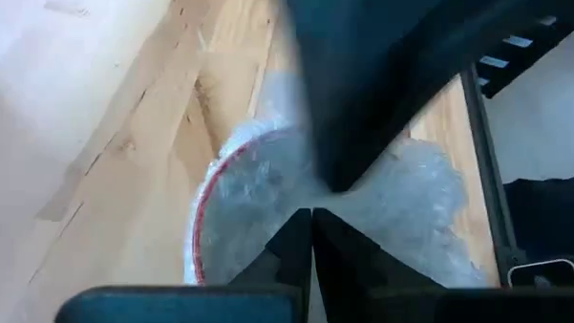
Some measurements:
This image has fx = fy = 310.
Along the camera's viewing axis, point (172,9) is 12.0 inches out.
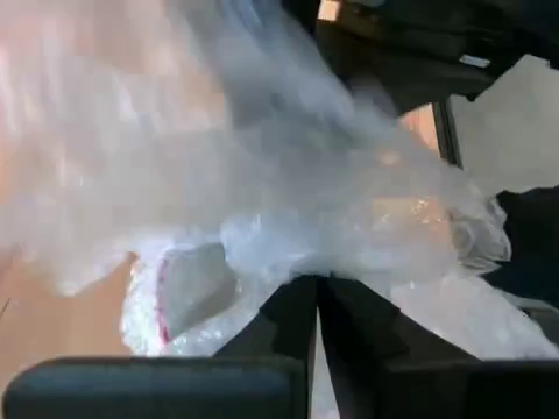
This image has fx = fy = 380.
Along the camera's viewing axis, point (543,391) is 1.4 inches out.
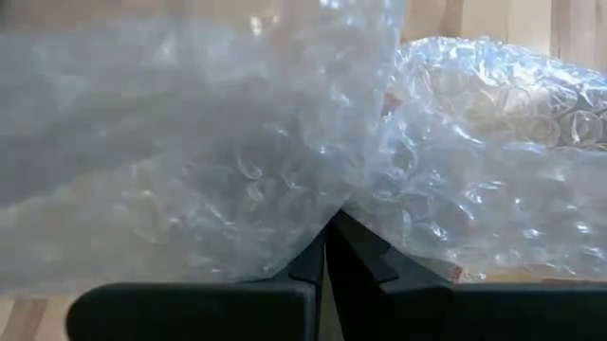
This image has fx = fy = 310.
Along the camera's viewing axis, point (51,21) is 6.5 inches out.
